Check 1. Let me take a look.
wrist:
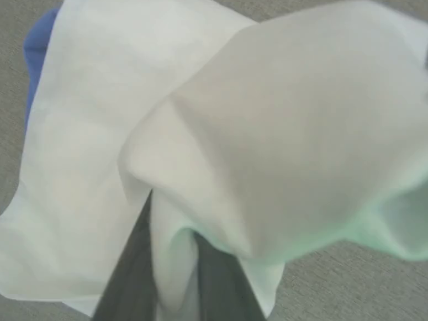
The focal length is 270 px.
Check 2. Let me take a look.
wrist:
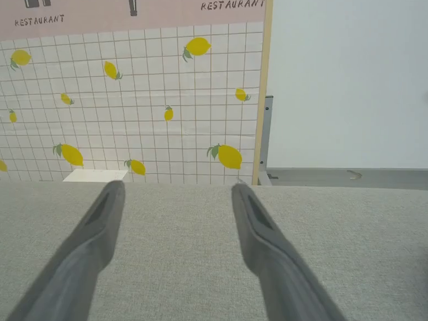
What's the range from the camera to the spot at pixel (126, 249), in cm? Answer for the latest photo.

Estimated at 29.0cm.

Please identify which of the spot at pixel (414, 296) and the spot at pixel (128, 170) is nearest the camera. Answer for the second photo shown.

The spot at pixel (414, 296), by the look of it.

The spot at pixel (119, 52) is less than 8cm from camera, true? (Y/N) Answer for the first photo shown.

N

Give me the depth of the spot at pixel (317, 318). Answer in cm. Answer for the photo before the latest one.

It's about 17.3cm away.

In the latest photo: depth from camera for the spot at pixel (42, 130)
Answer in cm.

About 93.1cm.

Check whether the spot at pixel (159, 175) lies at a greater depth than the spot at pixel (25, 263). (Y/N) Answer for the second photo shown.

Y

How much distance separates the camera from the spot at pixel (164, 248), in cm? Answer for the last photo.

Looks like 29.5cm.

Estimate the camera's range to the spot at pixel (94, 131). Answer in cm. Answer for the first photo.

15.3cm or so.

